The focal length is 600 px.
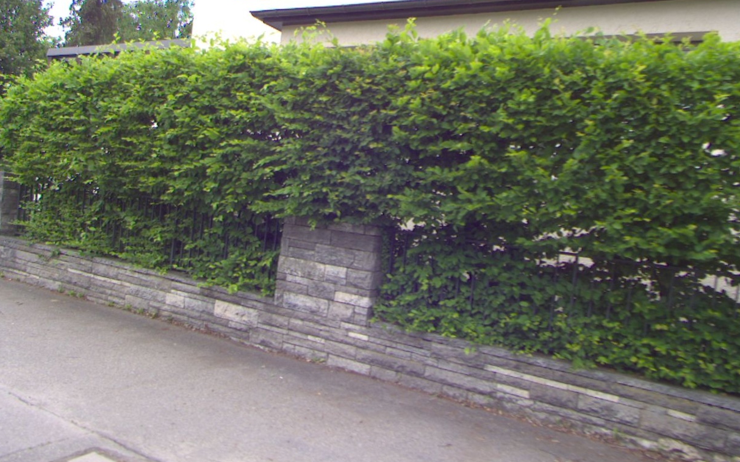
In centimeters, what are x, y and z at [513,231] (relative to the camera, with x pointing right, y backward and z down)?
(113, -486, 0)

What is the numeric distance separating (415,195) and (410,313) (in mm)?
1065

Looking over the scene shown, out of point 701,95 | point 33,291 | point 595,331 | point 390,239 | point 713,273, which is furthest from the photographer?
point 33,291

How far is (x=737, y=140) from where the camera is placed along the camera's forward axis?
382 cm

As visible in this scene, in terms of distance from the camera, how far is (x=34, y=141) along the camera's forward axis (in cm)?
745

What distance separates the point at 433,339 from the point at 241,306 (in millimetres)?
2035

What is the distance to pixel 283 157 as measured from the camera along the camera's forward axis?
5.52m

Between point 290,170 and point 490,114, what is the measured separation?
1980mm

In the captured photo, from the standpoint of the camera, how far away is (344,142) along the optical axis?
5304 millimetres

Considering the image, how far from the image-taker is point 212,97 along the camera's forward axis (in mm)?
5860

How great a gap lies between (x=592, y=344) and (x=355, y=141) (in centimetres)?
242

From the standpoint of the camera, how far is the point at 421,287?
5.34 m

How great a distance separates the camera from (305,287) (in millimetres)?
5627

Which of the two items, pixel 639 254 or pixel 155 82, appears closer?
pixel 639 254

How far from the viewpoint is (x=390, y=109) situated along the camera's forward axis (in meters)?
5.24

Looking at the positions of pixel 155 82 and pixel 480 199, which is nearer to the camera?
pixel 480 199

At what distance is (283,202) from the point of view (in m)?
5.93

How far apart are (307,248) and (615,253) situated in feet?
8.81

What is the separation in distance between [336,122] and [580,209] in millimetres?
2131

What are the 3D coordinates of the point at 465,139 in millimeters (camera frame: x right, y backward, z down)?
(784, -5039, -727)

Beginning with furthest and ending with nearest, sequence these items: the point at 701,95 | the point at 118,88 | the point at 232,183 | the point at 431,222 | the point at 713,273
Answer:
1. the point at 118,88
2. the point at 232,183
3. the point at 431,222
4. the point at 713,273
5. the point at 701,95

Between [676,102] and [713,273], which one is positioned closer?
[676,102]

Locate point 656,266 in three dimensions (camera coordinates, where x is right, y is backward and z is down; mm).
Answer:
(2182, -4746, 262)
